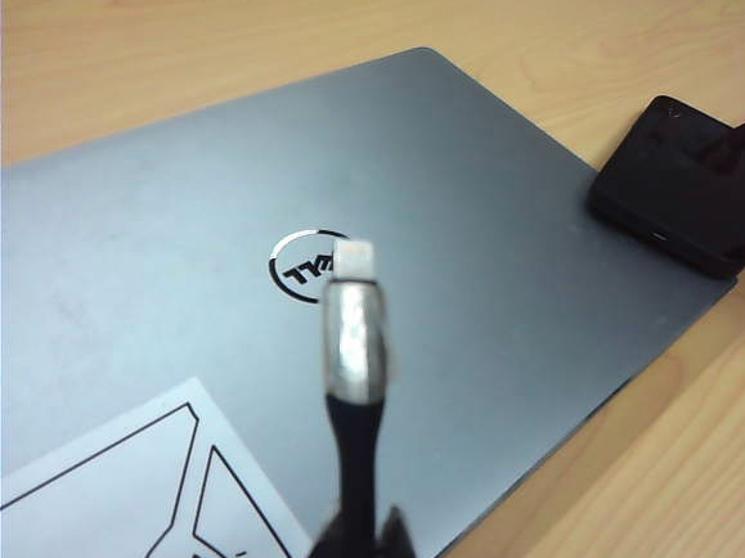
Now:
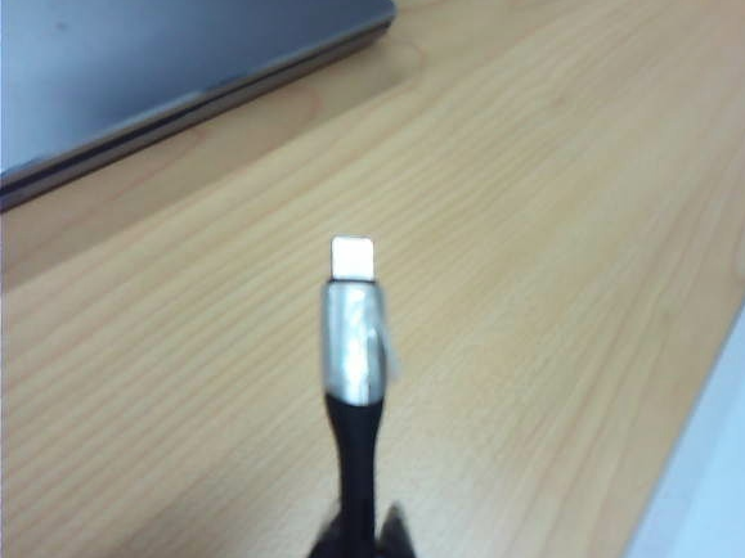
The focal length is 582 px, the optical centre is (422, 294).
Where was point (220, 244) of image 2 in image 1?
[646, 509]
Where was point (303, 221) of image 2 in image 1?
[700, 481]
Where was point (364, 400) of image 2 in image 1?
moved
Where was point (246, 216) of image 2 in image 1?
[657, 480]
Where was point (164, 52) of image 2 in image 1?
[587, 355]
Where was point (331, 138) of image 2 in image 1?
[700, 397]
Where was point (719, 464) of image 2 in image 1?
out of view
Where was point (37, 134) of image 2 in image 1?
[532, 438]
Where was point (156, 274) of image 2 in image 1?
[609, 540]
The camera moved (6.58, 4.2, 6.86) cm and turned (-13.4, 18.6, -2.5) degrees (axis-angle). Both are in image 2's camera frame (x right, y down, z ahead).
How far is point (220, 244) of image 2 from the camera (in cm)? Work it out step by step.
Match in image 1: (646, 509)
Lens distortion: small
Corrected for the turn = (646, 509) rotated by (13.4, -18.6, 2.5) degrees = (434, 359)
Disparity in x = 434 - 220 = 214 px
Pixels from centre = 434 - 422 = 12 px
Depth = (focal length * move right - pixels from centre * move ahead) / disparity = (582 * 6.58 - 12 * 6.86) / 214 = (3829.56 - 82.32) / 214 = 3747.24 / 214 = 17.5 cm
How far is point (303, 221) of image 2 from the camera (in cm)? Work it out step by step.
Match in image 1: (700, 481)
Lens distortion: small
Corrected for the turn = (700, 481) rotated by (13.4, -18.6, 2.5) degrees = (481, 335)
Disparity in x = 481 - 303 = 178 px
Pixels from centre = 481 - 422 = 59 px
Depth = (focal length * move right - pixels from centre * move ahead) / disparity = (582 * 6.58 - 59 * 6.86) / 178 = (3829.56 - 404.74) / 178 = 3424.82 / 178 = 19.2 cm
